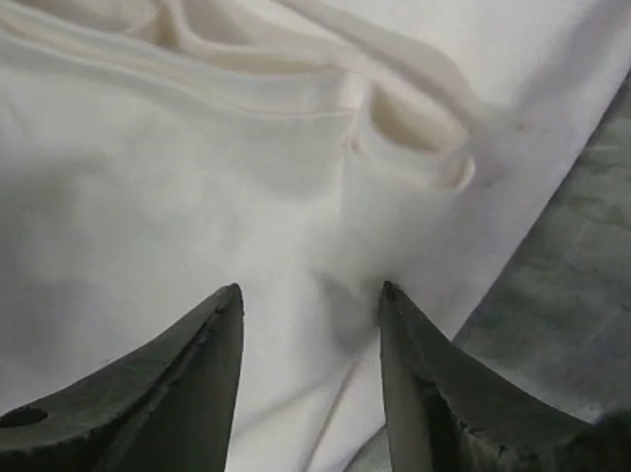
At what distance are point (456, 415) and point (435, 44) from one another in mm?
89

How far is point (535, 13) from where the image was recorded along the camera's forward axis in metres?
0.127

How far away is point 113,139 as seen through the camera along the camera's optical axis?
0.581 ft

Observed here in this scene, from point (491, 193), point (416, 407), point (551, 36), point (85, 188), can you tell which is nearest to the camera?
point (416, 407)

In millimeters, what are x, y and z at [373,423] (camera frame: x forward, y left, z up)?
(189, -17, -55)

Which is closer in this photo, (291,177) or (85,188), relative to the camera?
(291,177)

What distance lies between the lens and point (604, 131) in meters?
0.141

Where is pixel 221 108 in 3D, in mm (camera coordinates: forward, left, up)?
(158, 23, 31)

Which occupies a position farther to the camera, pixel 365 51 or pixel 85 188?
pixel 85 188

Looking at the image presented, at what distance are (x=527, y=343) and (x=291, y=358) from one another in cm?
6.4

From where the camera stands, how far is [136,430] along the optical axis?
0.074 meters

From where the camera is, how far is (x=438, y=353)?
101 millimetres

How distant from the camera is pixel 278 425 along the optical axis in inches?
7.67

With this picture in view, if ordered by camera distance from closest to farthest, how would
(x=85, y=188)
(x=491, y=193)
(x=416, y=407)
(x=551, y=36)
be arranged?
(x=416, y=407) → (x=551, y=36) → (x=491, y=193) → (x=85, y=188)

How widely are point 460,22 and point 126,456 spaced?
0.107 meters

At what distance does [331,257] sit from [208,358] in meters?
0.060

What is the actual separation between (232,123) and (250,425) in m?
0.094

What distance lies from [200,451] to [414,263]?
0.074 meters

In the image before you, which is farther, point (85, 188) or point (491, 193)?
point (85, 188)

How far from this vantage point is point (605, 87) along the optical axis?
0.133m

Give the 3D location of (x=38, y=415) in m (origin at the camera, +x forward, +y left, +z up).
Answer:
(0.077, 0.033, -0.021)

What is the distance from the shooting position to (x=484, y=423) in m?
0.073

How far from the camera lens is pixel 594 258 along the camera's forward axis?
0.500 ft
